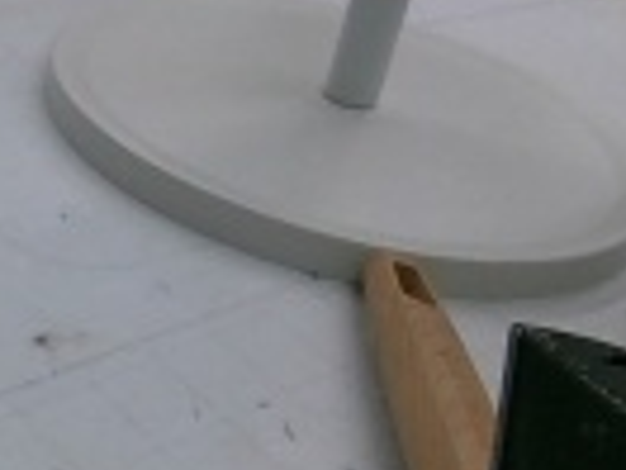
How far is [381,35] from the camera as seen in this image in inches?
14.20

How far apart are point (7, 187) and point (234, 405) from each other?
0.337ft

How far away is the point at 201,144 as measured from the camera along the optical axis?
316 mm

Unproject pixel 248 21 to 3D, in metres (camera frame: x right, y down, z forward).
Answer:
(-0.027, -0.084, 0.424)

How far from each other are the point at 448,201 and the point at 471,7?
258mm

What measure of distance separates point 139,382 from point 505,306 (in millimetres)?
118

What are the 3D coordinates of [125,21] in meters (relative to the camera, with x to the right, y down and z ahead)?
(-0.071, -0.080, 0.391)

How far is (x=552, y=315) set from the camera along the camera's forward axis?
308 mm

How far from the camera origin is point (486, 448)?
0.699 feet

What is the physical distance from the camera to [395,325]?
25.5cm

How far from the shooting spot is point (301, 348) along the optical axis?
0.854 ft

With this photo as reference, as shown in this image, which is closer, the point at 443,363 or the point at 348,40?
the point at 443,363

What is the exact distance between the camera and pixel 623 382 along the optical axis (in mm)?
99

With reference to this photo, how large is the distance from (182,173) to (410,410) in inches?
4.09

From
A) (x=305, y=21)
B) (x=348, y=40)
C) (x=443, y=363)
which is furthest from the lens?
(x=305, y=21)

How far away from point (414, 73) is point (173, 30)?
0.306 ft

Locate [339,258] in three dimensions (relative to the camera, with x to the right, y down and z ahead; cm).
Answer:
(0.6, 0.7, 29.0)

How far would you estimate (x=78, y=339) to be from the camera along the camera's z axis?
0.237m

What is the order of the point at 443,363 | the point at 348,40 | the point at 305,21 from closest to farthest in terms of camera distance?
the point at 443,363 < the point at 348,40 < the point at 305,21

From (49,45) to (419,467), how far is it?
240 millimetres

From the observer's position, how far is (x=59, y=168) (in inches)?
12.06
